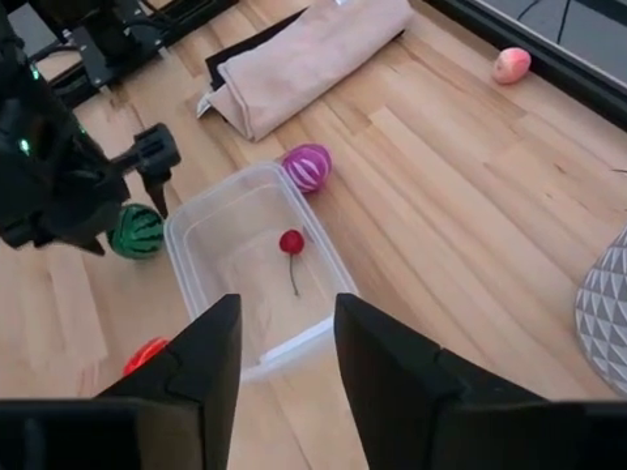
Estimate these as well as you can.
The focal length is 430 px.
- remaining stroke from fingertips to the purple-pink ball: 12.5 inches
- fingers to the tupperware tub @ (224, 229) forward along the gripper's axis: 11.8 inches
- distance from fingertips to the cherry @ (290, 243): 11.9 inches
- L/R offset from the fingertips to the purple-pink ball: 1.6 inches right
- end effector lateral offset to the tupperware tub: 1.7 inches left
